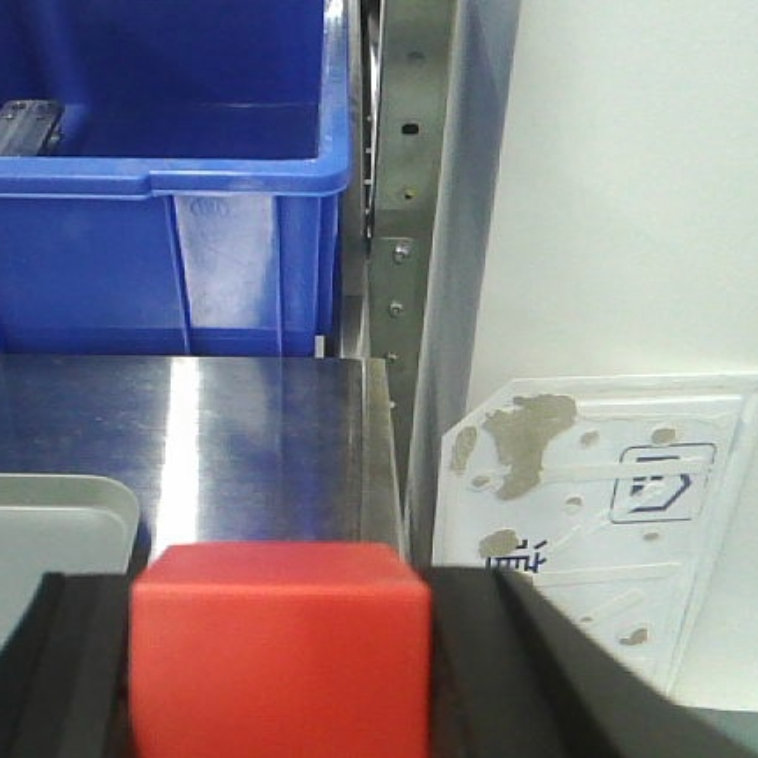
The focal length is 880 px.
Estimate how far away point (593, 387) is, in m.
0.85
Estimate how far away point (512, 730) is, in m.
0.09
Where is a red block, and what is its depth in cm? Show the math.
Pixel: (282, 651)
Endpoints: (131, 693), (426, 693)
Size in the image = 426 - 131 = 295 px
Real size ≈ 3.1 cm
Distance from the camera = focal length × real size / size in the image = 880 × 3.1 / 295 = 9.2 cm
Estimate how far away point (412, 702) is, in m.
0.10
